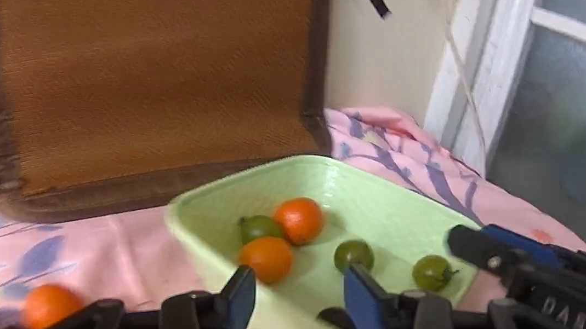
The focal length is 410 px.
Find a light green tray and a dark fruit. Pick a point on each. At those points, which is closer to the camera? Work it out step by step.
Light green tray: pixel (404, 225), depth ≈ 31.5 cm
Dark fruit: pixel (349, 252), depth ≈ 27.9 cm
Compare the depths: 27.9 < 31.5
Closer: dark fruit
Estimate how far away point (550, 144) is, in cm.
51.9
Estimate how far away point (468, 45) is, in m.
0.581
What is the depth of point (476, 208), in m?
0.429
